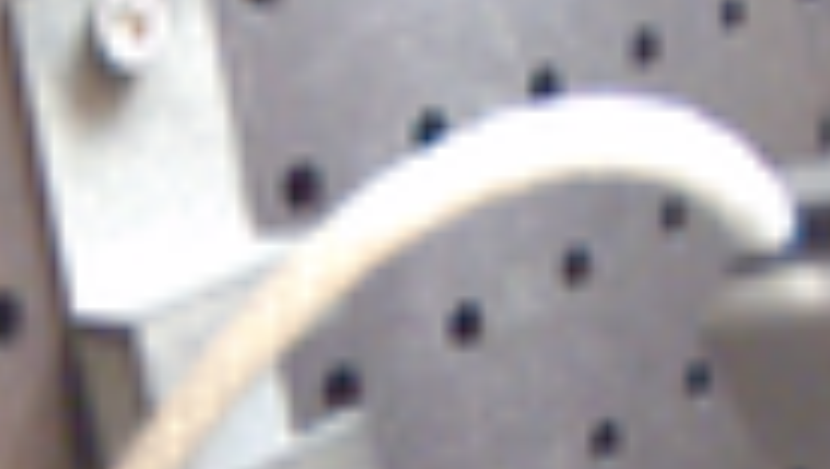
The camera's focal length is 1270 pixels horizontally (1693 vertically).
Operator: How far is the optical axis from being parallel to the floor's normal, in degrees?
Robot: 32
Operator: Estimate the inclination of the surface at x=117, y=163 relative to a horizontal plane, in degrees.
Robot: 1
